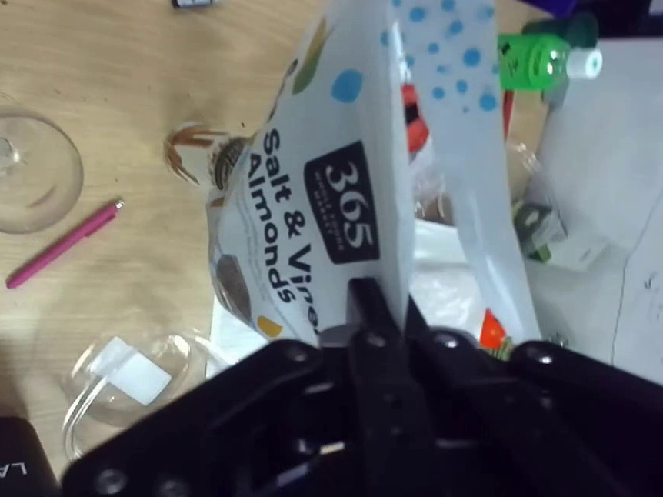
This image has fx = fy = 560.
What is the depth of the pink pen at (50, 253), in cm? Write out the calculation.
True size ≈ 14.0 cm
Endpoints: (6, 285), (123, 202)
Apparent size = √((123 - 6)² + (285 - 202)²) = 143 px
Distance from the camera = focal length · true size / apparent size = 560 · 14.0 / 143 = 54.8 cm
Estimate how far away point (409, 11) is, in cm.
13.5
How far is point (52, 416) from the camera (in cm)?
62.8
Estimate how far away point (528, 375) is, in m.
0.115
